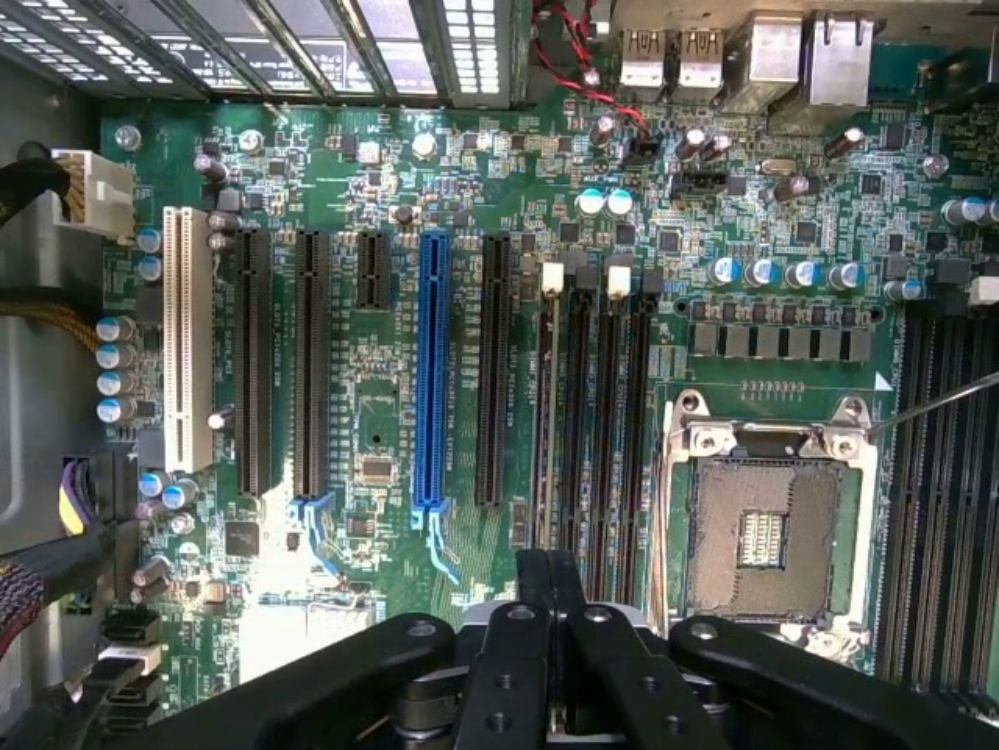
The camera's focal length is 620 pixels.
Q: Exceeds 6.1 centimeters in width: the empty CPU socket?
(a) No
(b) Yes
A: (a)
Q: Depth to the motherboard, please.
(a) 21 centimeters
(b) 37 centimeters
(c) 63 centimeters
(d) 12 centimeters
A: (a)
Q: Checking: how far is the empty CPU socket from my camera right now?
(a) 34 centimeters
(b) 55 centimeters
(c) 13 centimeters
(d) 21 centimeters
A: (d)
